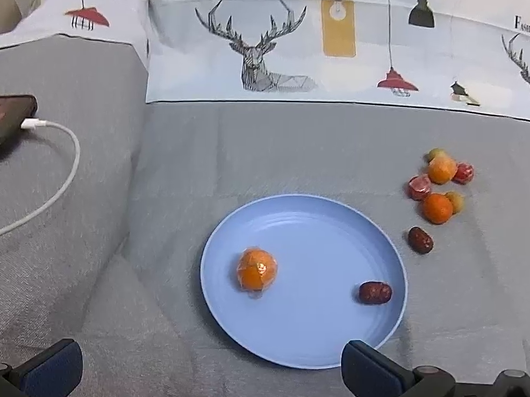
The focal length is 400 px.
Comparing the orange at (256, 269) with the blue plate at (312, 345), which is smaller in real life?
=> The orange.
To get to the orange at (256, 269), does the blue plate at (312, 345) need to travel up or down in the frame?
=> Up.
